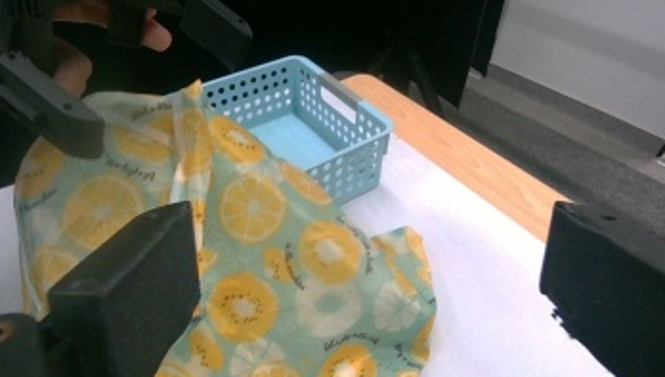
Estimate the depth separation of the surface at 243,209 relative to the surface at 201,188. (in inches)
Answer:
1.7 inches
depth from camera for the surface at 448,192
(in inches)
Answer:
18.8 inches
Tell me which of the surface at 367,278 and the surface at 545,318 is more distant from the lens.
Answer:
The surface at 545,318
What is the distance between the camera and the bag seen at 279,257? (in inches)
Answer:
11.8 inches
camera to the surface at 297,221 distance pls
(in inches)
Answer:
11.9 inches
